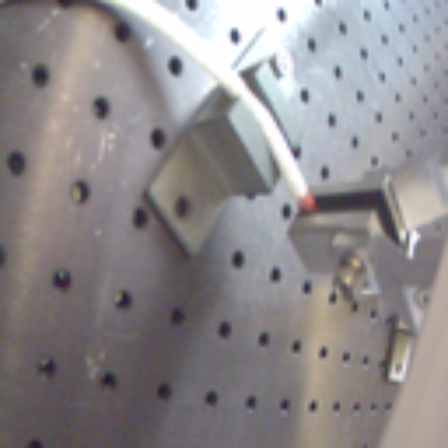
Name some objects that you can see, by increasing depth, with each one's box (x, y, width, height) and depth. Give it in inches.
- white cable: [98, 0, 210, 203], 4.8 in
- grey metal bracket: [245, 49, 56, 98], 5.3 in
- grey metal bracket: [147, 91, 129, 165], 5.6 in
- grey metal bracket: [385, 318, 28, 64], 9.8 in

